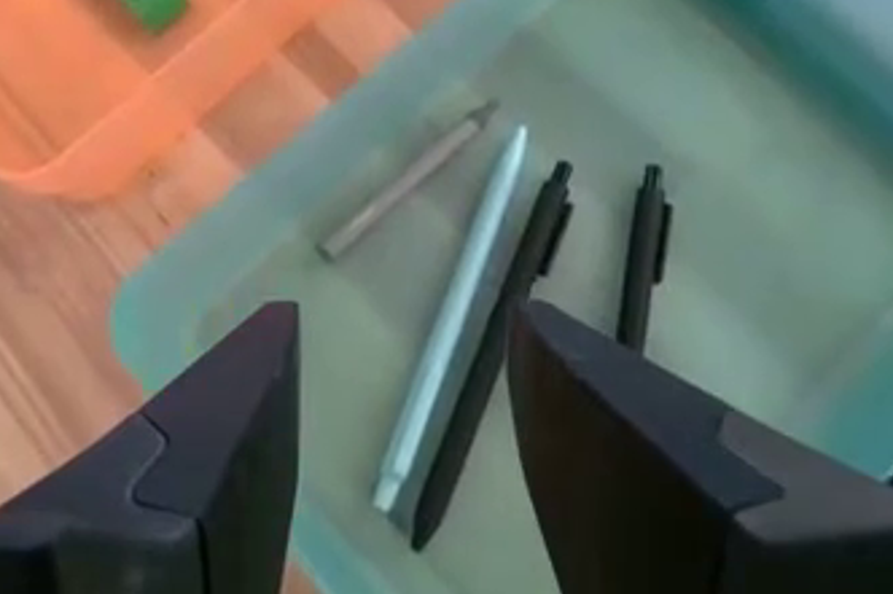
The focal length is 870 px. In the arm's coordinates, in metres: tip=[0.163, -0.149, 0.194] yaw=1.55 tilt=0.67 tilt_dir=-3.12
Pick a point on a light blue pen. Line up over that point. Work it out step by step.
Light blue pen: pixel (437, 383)
Where the gripper would land: (384, 423)
Offset right in the image ≈ 0.019 m
Offset up in the image ≈ 0.013 m
Image right, in the arm's axes = (cos(yaw), sin(yaw)) = (cos(1.55), sin(1.55)) = (0.021, 1.000)
Image up, in the arm's axes = (-sin(yaw), cos(yaw)) = (-1.000, 0.021)
Move = offset right × image right + offset up × image up = 0.019 × (0.021, 1.000) + 0.013 × (-1.000, 0.021) = (-0.013, 0.019) m
Target = tip + move = (0.163, -0.149) + (-0.013, 0.019) = (0.150, -0.130) m
Distance to move = √((-0.013)² + 0.019²) = 0.023 m
Lined up to begin with (within 0.02 m)? 0.023 ≥ 0.02, so no
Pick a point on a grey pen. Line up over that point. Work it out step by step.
Grey pen: pixel (472, 122)
Where the gripper would land: (384, 423)
Offset right in the image ≈ 0.035 m
Offset up in the image ≈ 0.111 m
Image right, in the arm's axes = (cos(yaw), sin(yaw)) = (cos(1.55), sin(1.55)) = (0.021, 1.000)
Image up, in the arm's axes = (-sin(yaw), cos(yaw)) = (-1.000, 0.021)
Move = offset right × image right + offset up × image up = 0.035 × (0.021, 1.000) + 0.111 × (-1.000, 0.021) = (-0.110, 0.037) m
Target = tip + move = (0.163, -0.149) + (-0.110, 0.037) = (0.053, -0.112) m
Distance to move = √((-0.110)² + 0.037²) = 0.116 m
Lined up to begin with (within 0.02 m)? 0.116 ≥ 0.02, so no
